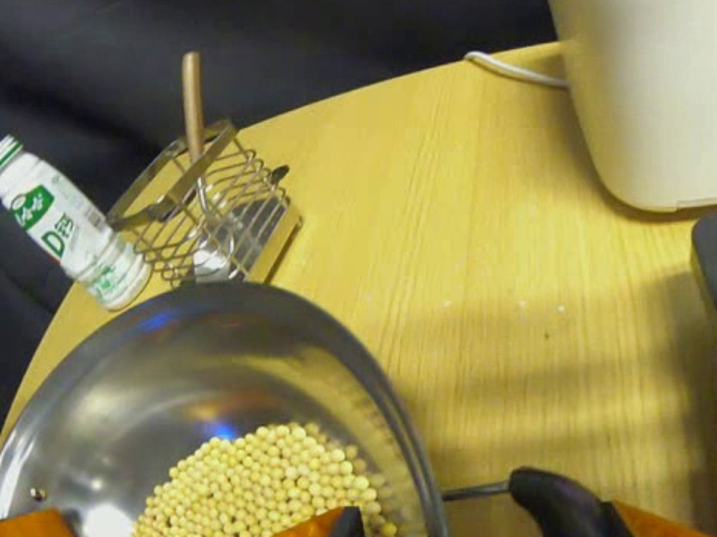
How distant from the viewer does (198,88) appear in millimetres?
322

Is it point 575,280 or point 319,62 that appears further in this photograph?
point 319,62

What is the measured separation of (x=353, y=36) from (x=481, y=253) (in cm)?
46.3

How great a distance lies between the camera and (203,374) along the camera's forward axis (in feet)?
0.77

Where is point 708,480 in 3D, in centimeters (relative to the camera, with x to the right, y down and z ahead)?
(11.9, 8.5, 12.6)

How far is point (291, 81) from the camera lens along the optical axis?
63.3 cm

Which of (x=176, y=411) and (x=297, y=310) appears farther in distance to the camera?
(x=176, y=411)

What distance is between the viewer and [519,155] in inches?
12.20

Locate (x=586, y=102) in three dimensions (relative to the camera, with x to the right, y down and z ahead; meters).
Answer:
(0.115, -0.103, 0.230)

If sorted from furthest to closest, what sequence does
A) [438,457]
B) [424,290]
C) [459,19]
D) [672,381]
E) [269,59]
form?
[269,59] → [459,19] → [424,290] → [438,457] → [672,381]

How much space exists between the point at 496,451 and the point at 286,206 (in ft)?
0.79

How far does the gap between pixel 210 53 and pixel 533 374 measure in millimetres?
635

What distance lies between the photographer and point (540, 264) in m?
0.24

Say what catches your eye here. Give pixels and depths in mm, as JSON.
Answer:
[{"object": "pot", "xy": [204, 397], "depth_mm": 237}, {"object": "cream toaster", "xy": [691, 57], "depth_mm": 148}]

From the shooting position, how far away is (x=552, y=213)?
0.26 meters

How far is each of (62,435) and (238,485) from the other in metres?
0.12

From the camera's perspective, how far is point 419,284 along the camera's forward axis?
0.871 ft

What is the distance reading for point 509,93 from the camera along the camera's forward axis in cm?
38.0
